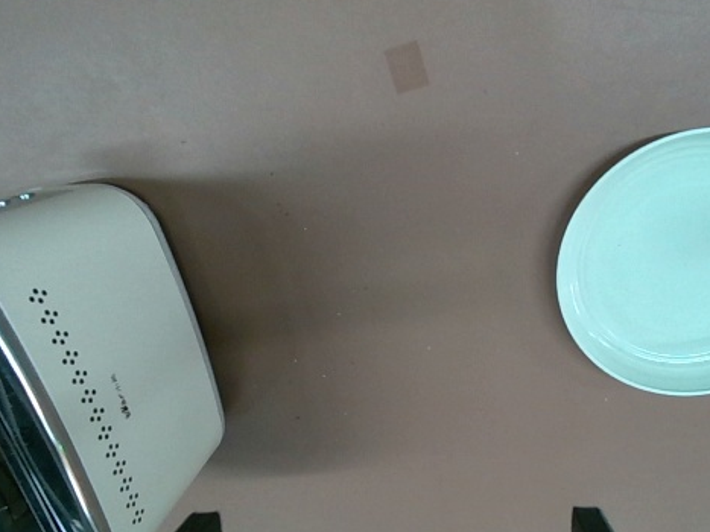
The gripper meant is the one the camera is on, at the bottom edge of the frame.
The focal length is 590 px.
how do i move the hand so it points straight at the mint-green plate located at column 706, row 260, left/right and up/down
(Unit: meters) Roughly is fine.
Right by 0.20 meters and up by 0.07 meters.

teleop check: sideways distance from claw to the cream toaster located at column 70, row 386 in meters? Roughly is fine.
Left by 0.20 meters.

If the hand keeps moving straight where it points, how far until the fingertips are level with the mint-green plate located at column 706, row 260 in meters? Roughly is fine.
Approx. 0.27 meters.

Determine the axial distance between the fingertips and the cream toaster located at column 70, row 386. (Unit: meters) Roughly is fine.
Approx. 0.17 meters.

